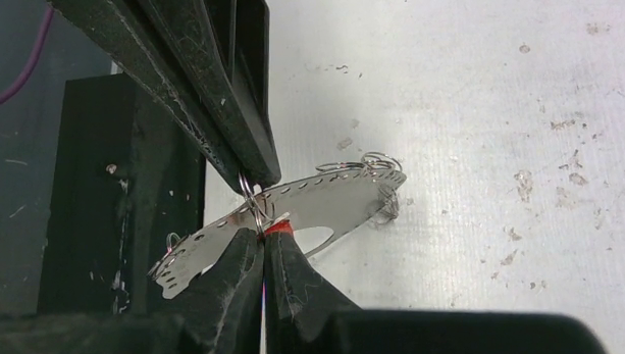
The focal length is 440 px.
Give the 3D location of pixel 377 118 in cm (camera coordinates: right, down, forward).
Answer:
(4.7, -4.3, 33.5)

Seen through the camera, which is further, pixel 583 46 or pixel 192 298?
pixel 583 46

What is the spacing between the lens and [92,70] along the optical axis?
38.3 cm

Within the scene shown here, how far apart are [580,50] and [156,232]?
0.335 metres

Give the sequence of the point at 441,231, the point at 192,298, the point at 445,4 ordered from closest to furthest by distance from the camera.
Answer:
1. the point at 192,298
2. the point at 441,231
3. the point at 445,4

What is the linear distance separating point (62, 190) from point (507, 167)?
344 mm

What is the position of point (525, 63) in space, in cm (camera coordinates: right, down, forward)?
(15.1, -8.0, 33.0)

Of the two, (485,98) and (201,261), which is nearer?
(201,261)

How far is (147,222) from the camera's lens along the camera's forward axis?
0.337m

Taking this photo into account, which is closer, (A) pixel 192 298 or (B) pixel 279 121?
(A) pixel 192 298

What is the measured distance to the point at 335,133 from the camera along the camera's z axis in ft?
1.103

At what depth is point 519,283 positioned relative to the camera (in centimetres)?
29.1

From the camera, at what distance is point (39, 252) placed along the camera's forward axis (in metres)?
0.343

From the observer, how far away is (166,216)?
33.6 centimetres

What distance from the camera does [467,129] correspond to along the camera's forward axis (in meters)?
0.323

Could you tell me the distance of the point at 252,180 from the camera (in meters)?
0.150

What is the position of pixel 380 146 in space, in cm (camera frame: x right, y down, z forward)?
(4.9, -2.2, 32.8)

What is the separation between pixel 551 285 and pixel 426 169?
0.105 metres

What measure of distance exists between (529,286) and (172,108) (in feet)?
0.832

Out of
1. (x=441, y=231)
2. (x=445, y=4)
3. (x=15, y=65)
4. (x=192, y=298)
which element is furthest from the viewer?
(x=15, y=65)

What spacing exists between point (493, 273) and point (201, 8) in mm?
250

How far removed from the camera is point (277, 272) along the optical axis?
104mm

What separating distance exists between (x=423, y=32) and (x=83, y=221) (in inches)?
12.13
